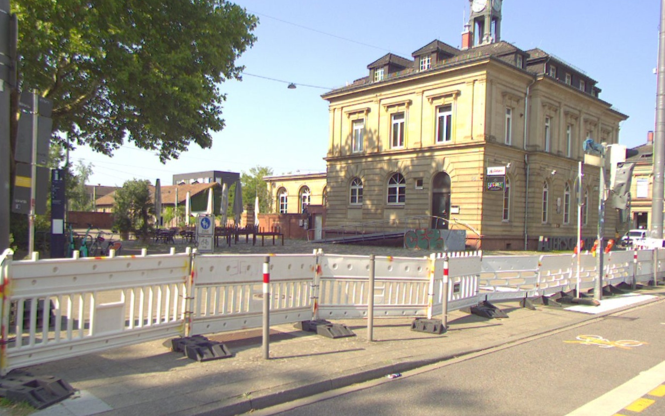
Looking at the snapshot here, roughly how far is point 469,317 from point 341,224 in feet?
93.9

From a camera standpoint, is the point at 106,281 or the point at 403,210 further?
the point at 403,210

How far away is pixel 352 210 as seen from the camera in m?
37.5

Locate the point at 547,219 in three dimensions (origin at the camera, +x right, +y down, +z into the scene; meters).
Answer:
(13.49, 0.77, 35.87)

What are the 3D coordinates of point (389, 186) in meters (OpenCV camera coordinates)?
(3.64, -1.32, 35.74)

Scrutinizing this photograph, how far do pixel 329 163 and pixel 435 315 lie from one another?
3009 centimetres

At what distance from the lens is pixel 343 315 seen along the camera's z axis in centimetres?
786

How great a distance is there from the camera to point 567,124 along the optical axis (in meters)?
37.1

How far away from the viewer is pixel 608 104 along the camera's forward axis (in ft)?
137

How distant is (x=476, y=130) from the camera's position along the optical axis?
31.4m

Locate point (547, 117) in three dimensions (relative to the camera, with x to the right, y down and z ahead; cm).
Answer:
(1306, -532, 3514)

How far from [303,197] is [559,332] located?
136ft

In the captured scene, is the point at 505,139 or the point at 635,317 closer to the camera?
the point at 635,317

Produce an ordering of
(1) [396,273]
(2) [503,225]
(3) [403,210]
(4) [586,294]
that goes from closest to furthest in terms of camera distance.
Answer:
1. (1) [396,273]
2. (4) [586,294]
3. (2) [503,225]
4. (3) [403,210]

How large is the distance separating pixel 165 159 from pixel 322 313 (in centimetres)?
2567

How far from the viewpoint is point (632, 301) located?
12346mm

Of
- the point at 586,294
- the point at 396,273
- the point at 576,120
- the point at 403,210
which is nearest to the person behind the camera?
the point at 396,273

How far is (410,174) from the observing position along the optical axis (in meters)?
34.1

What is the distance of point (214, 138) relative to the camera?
2037cm

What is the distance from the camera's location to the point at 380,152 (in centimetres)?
3584

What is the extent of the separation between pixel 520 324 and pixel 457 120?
24428 millimetres

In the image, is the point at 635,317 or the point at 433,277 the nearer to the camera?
the point at 433,277

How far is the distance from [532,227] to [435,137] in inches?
315
